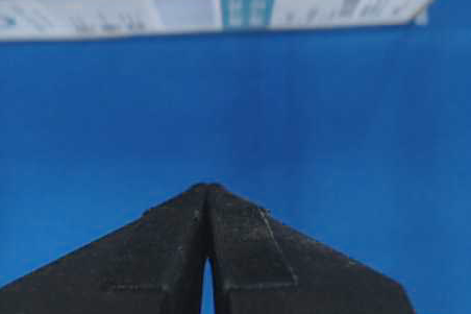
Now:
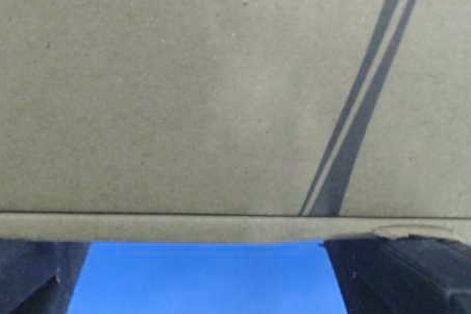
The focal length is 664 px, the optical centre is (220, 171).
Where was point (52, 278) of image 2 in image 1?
on the gripper
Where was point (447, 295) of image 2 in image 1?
on the gripper
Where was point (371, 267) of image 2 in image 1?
on the gripper
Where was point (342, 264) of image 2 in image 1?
on the gripper
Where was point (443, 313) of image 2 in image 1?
on the gripper
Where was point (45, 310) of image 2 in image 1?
on the gripper
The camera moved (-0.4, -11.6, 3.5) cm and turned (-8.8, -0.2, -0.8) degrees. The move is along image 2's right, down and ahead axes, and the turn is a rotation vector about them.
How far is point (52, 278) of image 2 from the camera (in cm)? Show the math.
Same point in image 1: it moves with the camera, so can't triangulate
Estimated depth ≈ 14.3 cm
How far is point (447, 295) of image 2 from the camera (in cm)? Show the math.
Same point in image 1: it moves with the camera, so can't triangulate
Estimated depth ≈ 9.6 cm
